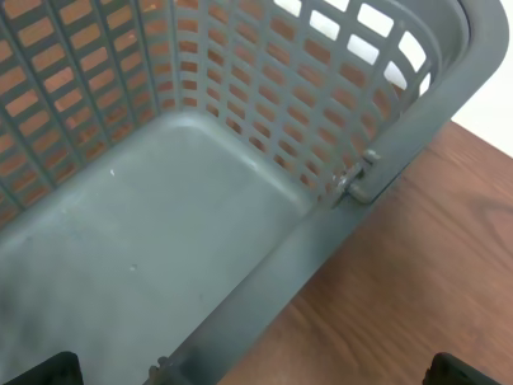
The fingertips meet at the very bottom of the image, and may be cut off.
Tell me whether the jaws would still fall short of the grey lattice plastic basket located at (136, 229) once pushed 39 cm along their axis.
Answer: No
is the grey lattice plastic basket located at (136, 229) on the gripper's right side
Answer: No
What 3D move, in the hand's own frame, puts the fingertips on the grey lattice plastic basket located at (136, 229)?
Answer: 11.8 cm left, then 11.3 cm down, then 30.7 cm forward
